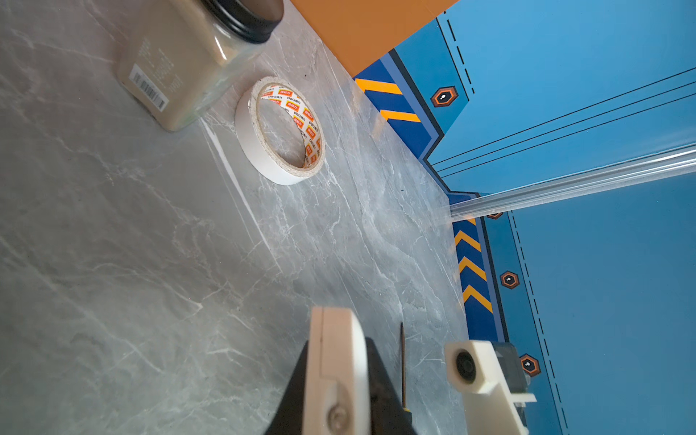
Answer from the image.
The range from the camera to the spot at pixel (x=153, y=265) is 14.7 centimetres.
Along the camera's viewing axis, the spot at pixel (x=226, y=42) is 11.6 centimetres out.
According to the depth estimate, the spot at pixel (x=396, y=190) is 45.7 centimetres from the camera.
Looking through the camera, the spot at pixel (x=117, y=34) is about 15.9 centimetres away.
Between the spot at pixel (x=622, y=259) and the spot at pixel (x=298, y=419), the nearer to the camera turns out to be the spot at pixel (x=298, y=419).
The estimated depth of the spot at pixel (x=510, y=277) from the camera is 69.2 centimetres.
